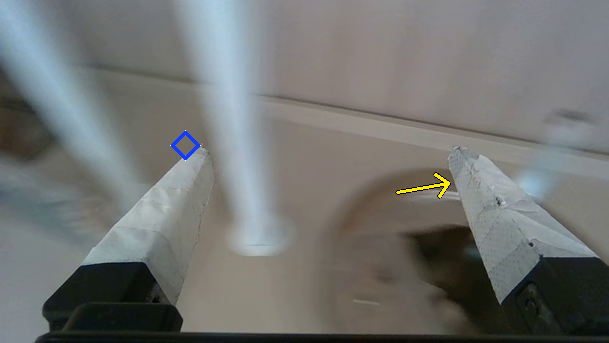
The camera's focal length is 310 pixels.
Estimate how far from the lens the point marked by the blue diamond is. Estimated at 41.6 centimetres.
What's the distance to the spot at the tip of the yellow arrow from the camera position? It's roughly 38.7 centimetres from the lens.
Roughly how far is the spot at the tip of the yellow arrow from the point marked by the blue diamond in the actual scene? Best guess: 34.7 centimetres.
